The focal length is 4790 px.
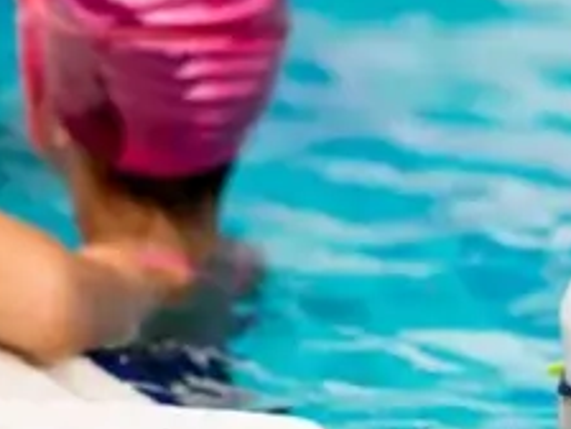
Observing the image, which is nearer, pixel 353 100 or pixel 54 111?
pixel 54 111

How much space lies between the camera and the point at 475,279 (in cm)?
960

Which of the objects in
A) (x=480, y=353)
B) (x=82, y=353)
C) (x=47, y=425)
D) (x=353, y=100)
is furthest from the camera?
(x=353, y=100)

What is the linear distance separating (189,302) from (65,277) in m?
1.07

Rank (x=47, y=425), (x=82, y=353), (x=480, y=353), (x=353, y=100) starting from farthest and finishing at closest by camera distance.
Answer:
(x=353, y=100) → (x=480, y=353) → (x=82, y=353) → (x=47, y=425)

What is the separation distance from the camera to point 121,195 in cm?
831

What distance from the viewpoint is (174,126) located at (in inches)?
316

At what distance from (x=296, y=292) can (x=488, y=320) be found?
0.38 m

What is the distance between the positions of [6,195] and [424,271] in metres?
1.04

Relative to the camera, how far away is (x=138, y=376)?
785 cm

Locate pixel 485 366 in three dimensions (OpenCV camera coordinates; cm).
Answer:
(37, 28, 891)

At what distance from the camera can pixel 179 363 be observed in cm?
812

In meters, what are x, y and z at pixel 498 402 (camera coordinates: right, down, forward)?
(0.38, 0.34, 8.60)

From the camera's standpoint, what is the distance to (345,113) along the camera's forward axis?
36.5ft

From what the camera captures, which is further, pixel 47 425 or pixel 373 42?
pixel 373 42

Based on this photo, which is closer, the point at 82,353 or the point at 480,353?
the point at 82,353

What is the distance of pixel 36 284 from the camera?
23.3 feet

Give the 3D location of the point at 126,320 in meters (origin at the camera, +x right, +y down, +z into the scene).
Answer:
(-0.26, 0.17, 7.73)

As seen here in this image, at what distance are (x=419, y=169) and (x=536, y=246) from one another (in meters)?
0.78

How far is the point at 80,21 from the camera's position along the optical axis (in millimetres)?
7990

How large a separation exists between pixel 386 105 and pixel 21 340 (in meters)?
4.18

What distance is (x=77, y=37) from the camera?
26.3 feet

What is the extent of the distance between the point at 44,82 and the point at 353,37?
12.4 feet
